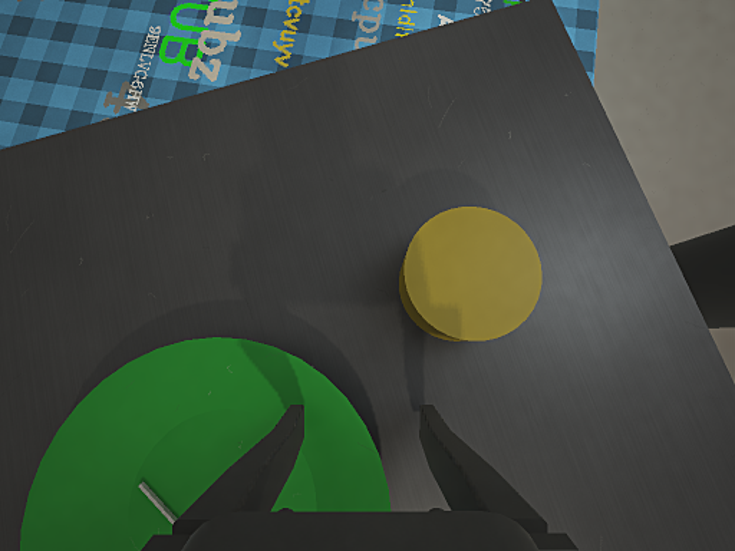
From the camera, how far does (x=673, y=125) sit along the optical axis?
1.056 m

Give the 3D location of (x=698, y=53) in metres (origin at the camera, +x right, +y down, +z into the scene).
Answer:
(1.001, -0.671, 1.097)

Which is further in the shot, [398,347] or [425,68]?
[425,68]

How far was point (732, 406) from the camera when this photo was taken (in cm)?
17.9

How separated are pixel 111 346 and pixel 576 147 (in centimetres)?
27.5

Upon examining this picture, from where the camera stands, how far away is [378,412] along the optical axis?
0.595 feet

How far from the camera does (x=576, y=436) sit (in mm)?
177

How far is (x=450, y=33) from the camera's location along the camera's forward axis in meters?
0.220

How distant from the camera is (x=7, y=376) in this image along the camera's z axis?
0.188 m

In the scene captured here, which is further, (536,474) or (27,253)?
(27,253)

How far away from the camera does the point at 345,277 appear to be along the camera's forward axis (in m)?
0.194

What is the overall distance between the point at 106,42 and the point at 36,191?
0.103 m

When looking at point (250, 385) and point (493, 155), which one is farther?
point (493, 155)

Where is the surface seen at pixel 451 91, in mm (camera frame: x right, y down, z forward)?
(49, -108, 213)

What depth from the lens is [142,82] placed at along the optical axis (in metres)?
0.221

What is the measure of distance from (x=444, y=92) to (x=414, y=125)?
28mm

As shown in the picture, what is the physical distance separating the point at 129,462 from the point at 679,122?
145.5cm
